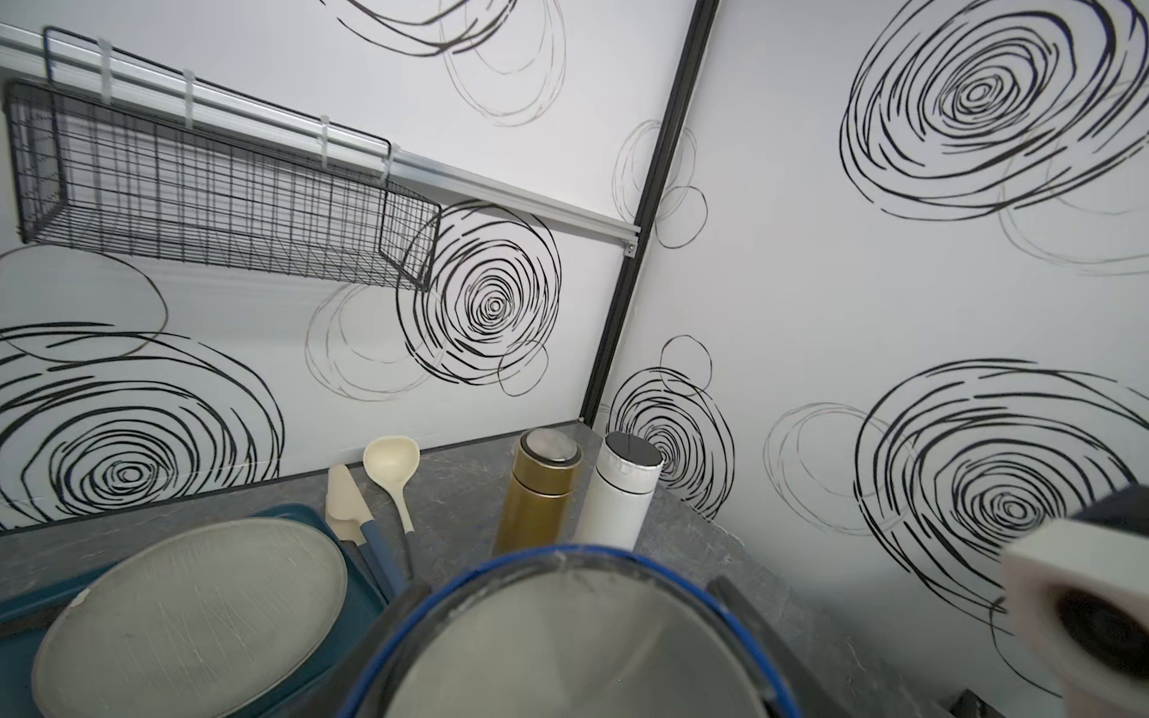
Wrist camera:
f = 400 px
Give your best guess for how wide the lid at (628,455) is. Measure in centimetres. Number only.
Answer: 6.0
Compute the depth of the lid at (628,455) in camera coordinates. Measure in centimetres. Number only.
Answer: 38.5
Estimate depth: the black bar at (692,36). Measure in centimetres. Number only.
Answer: 75.2
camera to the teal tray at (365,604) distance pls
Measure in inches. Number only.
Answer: 16.4
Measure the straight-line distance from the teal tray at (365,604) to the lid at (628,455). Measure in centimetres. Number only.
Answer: 31.2
